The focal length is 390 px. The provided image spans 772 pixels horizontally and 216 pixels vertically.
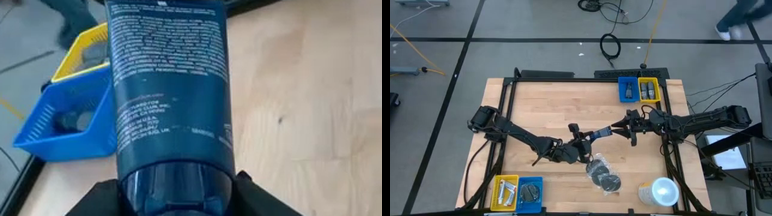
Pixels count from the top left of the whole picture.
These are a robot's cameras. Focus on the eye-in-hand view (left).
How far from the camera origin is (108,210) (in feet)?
0.264

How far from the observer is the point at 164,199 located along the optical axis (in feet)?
0.280

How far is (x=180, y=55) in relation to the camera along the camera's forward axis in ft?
0.345

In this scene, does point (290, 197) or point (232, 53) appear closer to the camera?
point (290, 197)

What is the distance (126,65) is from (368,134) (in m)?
0.255

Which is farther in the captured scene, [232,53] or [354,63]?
[232,53]

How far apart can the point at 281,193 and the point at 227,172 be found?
0.752 ft

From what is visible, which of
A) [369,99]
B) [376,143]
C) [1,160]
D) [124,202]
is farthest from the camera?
[1,160]

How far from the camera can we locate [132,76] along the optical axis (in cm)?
10.1

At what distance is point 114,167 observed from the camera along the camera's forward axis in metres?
0.438

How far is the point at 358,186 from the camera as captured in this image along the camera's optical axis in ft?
0.933

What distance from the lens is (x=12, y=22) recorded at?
16.020ft

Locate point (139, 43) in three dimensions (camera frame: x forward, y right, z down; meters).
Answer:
(0.105, -0.014, -0.017)

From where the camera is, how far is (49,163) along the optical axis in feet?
1.691

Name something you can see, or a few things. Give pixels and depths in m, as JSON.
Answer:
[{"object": "dark blue tube", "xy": [171, 125], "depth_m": 0.094}]

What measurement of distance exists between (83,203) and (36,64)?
12.152 ft

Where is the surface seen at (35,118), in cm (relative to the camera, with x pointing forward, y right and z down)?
(52.2, -21.9, 1.4)

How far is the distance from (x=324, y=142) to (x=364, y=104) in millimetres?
44
